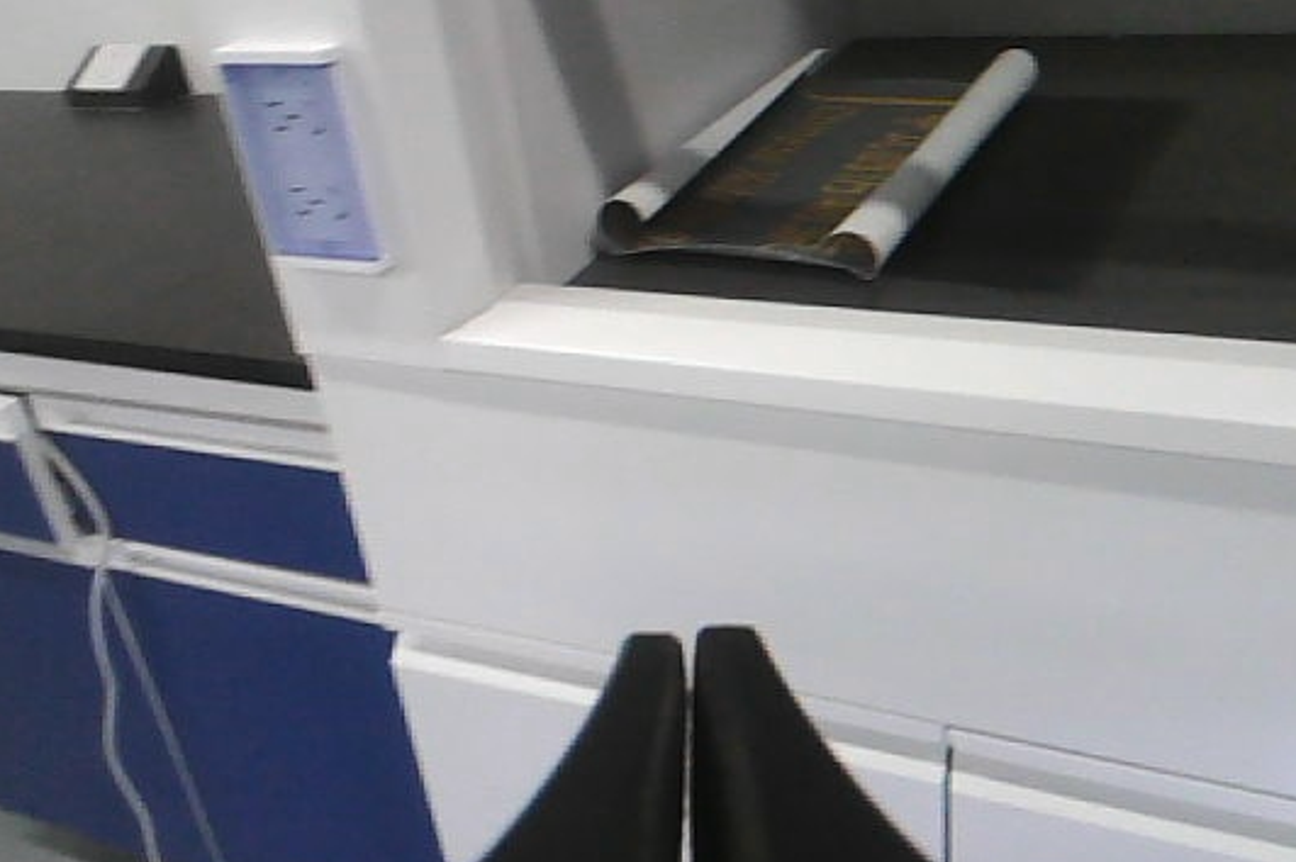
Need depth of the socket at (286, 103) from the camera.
Somewhere near 23.2 in.

